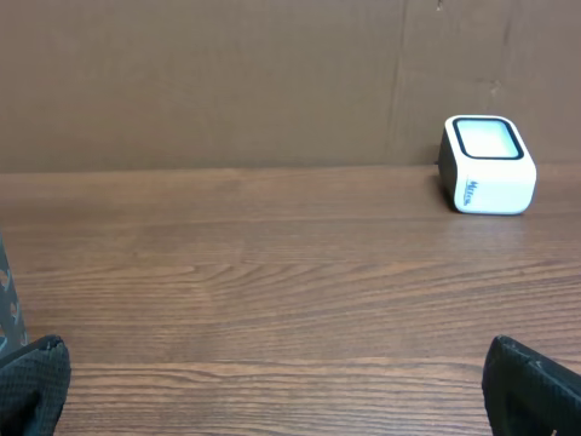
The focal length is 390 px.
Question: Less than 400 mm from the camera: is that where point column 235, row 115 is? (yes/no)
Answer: No.

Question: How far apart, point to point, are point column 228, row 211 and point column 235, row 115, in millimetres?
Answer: 178 mm.

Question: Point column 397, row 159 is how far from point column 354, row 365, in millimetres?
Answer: 418 mm.

